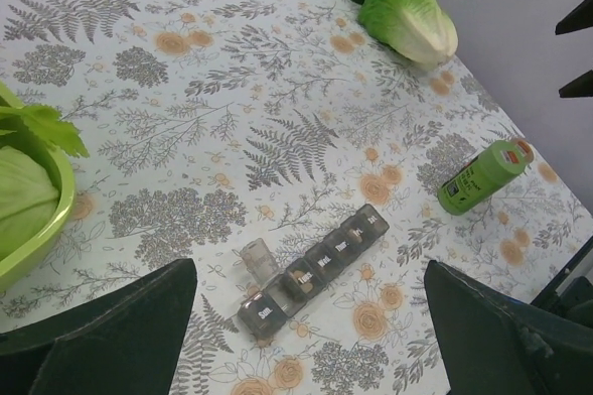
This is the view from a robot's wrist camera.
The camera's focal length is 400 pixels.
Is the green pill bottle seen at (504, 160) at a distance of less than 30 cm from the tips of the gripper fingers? no
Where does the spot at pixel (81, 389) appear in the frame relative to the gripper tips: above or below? below
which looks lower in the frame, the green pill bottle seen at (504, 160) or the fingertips the fingertips
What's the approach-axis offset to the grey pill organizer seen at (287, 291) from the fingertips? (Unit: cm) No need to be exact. 11 cm
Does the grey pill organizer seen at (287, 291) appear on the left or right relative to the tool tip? left
